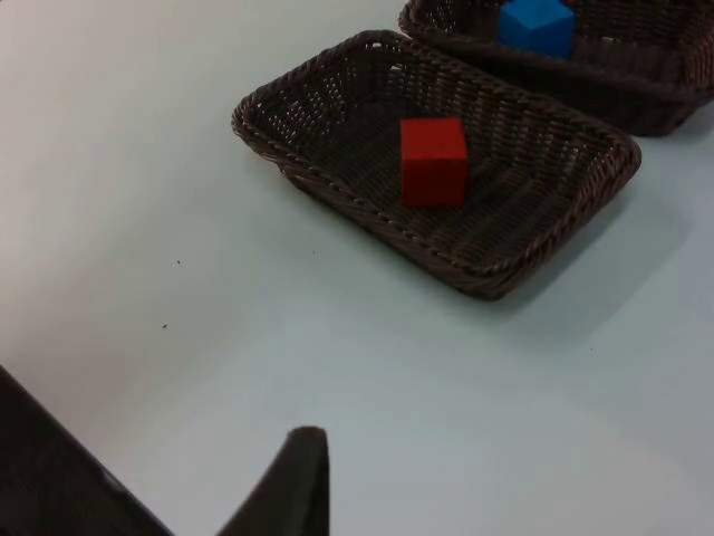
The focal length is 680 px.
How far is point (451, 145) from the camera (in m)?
0.519
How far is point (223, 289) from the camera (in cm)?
52.2
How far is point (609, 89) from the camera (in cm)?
57.0
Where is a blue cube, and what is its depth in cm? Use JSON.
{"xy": [539, 27], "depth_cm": 61.3}
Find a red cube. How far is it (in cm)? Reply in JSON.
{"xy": [435, 159], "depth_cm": 51.2}
